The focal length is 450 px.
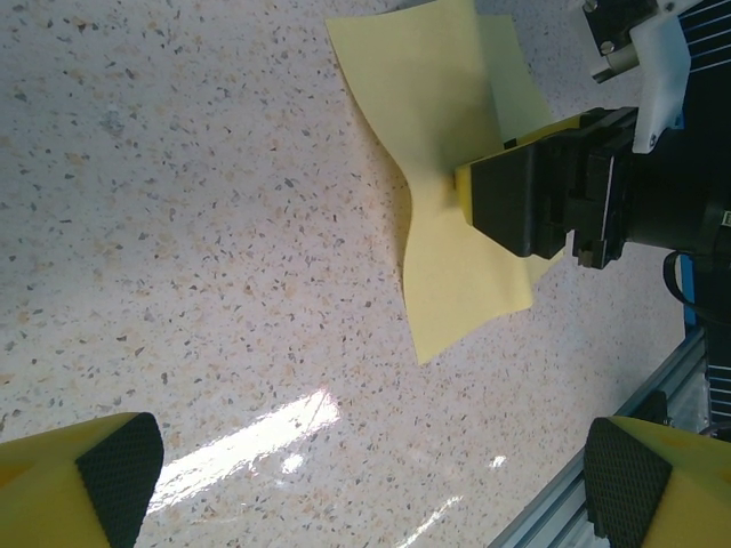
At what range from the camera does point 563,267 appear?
37.4 centimetres

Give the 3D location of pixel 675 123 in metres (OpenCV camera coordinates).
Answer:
(0.147, -0.071, 0.208)

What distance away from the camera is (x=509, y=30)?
1.056 feet

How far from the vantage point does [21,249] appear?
14.0 centimetres

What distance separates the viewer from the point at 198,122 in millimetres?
176

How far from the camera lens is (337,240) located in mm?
221

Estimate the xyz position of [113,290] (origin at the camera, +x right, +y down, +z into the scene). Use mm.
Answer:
(-89, 6, 157)

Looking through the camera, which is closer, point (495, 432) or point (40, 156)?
point (40, 156)

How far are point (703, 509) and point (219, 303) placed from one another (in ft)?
0.53

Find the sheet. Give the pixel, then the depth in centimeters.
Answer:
[457, 297], 28.2 centimeters

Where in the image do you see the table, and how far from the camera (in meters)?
(173, 228), 0.170 meters

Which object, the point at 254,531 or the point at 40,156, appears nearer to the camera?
the point at 40,156

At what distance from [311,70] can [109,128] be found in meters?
0.10

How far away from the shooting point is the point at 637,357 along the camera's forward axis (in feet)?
1.60

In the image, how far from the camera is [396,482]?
0.809 ft

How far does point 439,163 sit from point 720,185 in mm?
137

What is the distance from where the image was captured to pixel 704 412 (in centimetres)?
65.3

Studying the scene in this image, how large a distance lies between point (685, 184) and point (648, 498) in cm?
17.0

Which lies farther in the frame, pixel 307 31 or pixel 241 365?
pixel 307 31
